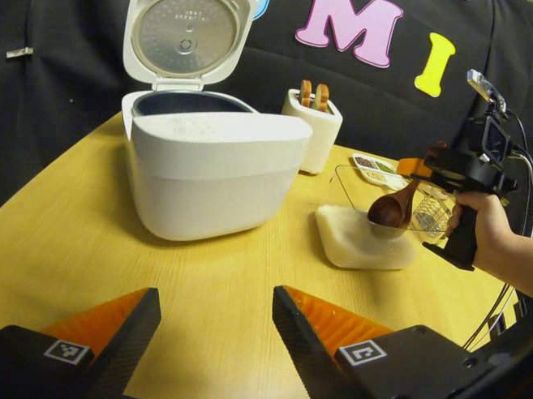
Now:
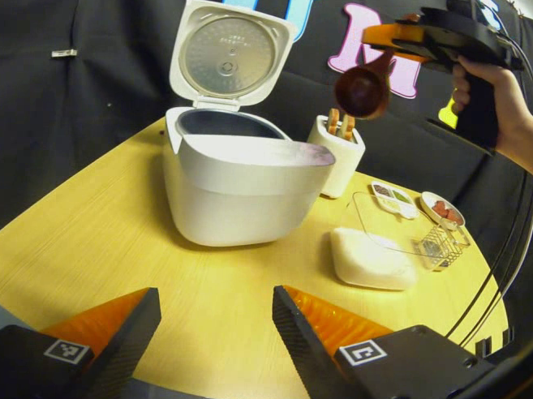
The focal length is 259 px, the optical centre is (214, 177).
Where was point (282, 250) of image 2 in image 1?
[264, 237]
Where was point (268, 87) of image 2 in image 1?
[232, 62]
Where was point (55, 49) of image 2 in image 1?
[10, 50]
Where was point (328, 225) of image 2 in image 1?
[311, 204]
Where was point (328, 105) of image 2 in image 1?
[299, 78]
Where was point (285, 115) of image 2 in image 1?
[254, 92]
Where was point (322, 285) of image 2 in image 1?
[313, 271]
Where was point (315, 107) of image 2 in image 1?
[285, 82]
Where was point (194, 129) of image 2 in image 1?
[150, 111]
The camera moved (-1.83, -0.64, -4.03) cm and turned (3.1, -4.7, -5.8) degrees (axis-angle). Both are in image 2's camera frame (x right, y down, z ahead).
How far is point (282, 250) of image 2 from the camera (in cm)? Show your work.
Match in image 1: (264, 237)
Lens distortion: too large to triangulate
Estimated depth ≈ 41.9 cm
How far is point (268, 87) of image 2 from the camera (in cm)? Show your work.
Match in image 1: (232, 62)
Lens distortion: too large to triangulate
Estimated depth ≈ 53.9 cm
